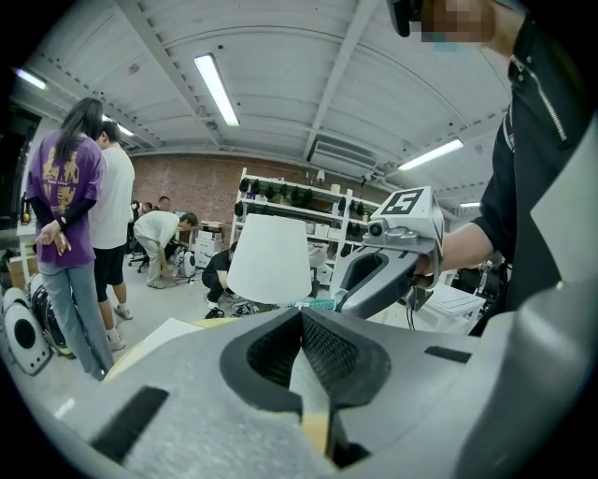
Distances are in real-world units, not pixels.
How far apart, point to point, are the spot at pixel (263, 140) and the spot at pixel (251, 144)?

~39.3 cm

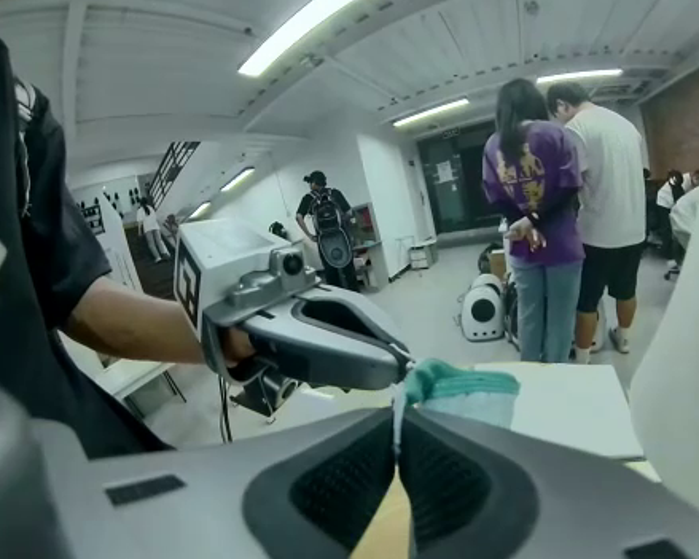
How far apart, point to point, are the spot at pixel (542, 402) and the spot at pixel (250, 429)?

~176.6 cm

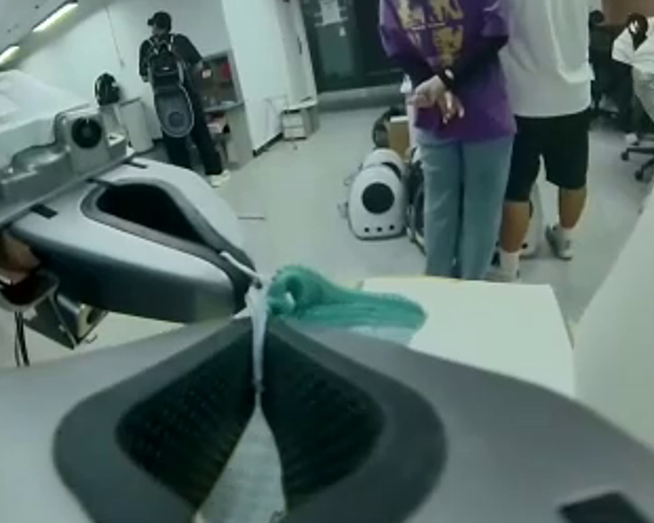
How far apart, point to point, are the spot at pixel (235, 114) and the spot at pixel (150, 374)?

~363.6 cm

